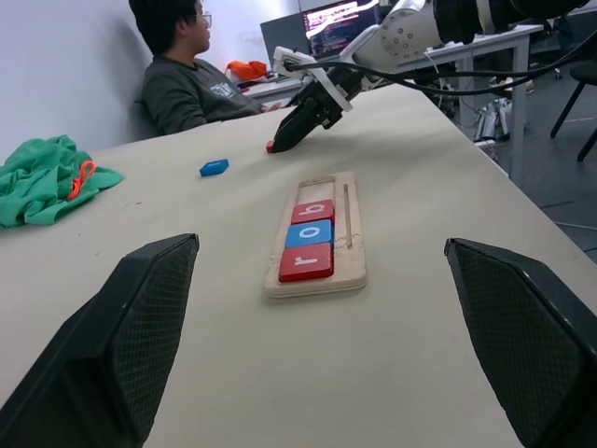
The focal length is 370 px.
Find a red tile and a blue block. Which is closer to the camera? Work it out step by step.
Red tile: at (308, 261), depth ≈ 21.3 cm
Blue block: at (315, 232), depth ≈ 24.0 cm
Compare the depths: 21.3 < 24.0
Closer: red tile
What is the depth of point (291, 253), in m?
0.23
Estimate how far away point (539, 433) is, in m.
0.06
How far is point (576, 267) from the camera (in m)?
0.17
